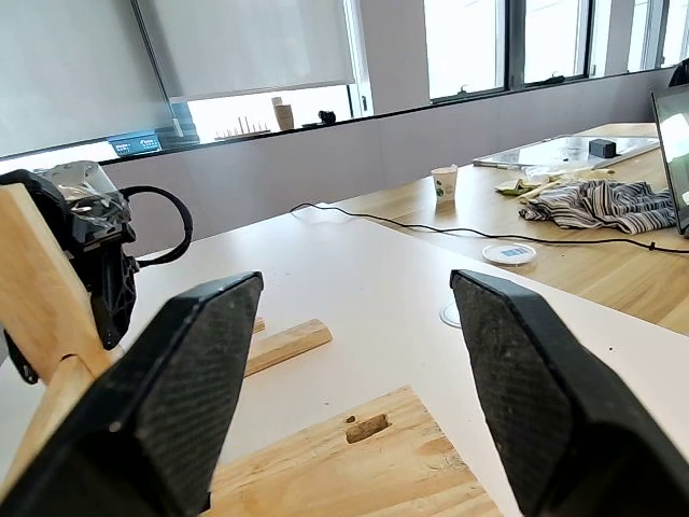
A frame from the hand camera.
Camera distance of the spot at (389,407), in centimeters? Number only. 26.3
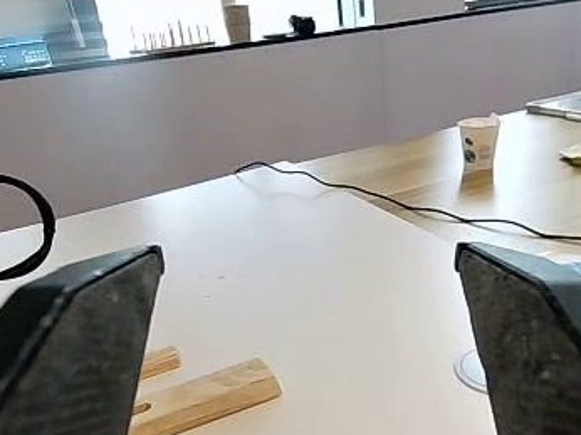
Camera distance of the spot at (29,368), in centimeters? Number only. 6.1
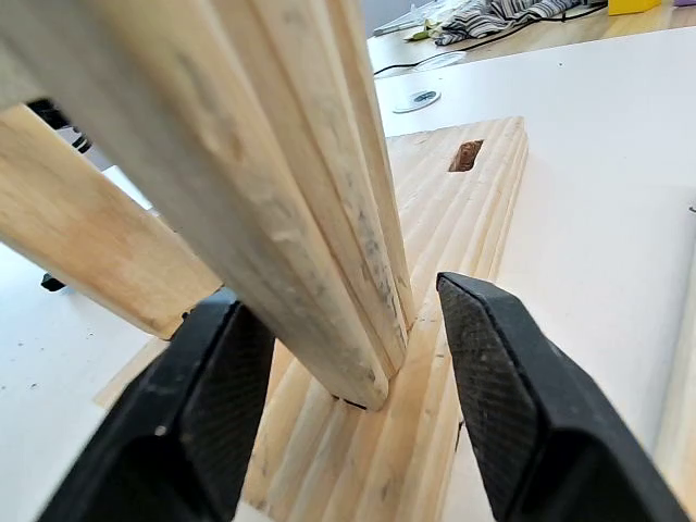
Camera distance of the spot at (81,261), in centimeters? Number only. 15.0
